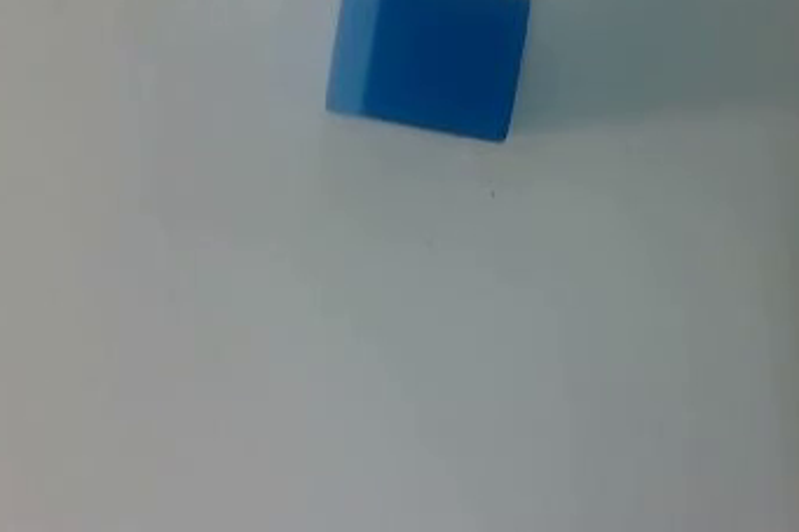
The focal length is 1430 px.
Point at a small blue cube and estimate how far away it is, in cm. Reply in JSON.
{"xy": [425, 50], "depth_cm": 26.3}
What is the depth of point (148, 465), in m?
0.278
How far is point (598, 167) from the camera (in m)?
0.309
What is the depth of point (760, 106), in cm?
32.3
